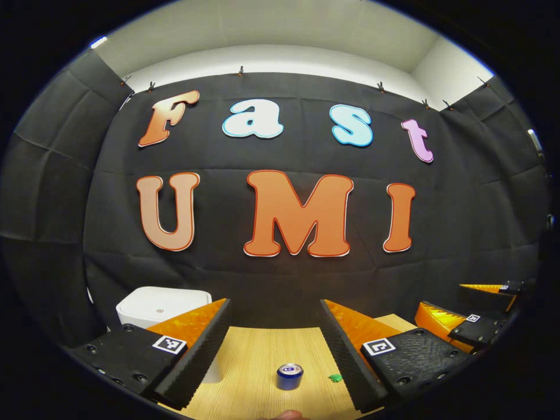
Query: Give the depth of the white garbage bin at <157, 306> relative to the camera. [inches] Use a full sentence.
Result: Looking through the camera, the white garbage bin at <157, 306> is about 13 inches away.
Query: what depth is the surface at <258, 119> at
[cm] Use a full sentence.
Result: The distance from the camera to the surface at <258, 119> is 72 centimetres.
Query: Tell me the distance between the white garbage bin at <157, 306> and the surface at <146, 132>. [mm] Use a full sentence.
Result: Measured point to point, the white garbage bin at <157, 306> and the surface at <146, 132> are 893 millimetres apart.
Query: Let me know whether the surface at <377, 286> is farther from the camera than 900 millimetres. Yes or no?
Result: No
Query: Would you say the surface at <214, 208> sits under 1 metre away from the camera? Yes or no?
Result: Yes
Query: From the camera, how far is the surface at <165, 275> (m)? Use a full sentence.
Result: From the viewpoint of this photo, the surface at <165, 275> is 0.62 metres away.
